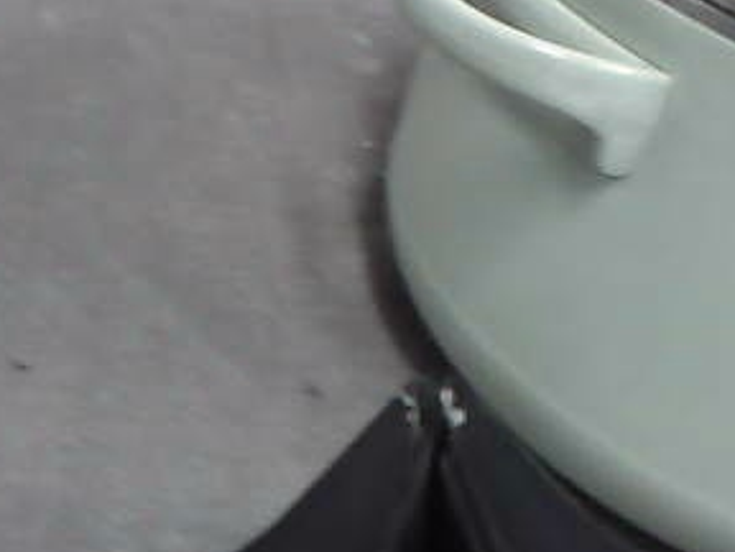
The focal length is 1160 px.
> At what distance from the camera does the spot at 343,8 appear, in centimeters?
Somewhere near 50.3 cm.
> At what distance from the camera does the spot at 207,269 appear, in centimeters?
Somewhere near 34.2 cm.
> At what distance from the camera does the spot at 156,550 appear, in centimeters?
Somewhere near 26.2 cm.
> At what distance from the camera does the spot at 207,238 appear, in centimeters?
Somewhere near 35.4 cm.
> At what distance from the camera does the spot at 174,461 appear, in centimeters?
Somewhere near 28.3 cm.
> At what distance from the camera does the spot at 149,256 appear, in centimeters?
Somewhere near 34.1 cm.
